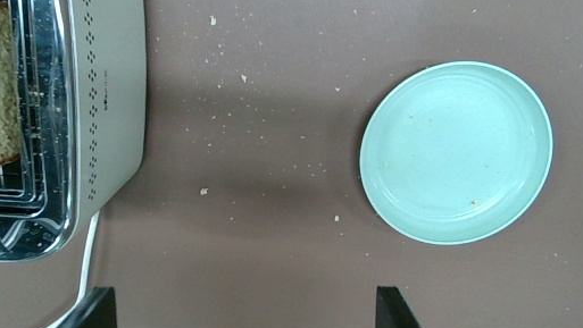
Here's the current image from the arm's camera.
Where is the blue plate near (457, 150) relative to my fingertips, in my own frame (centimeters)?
20.5 cm to the right / 1.3 cm up / 30.8 cm forward
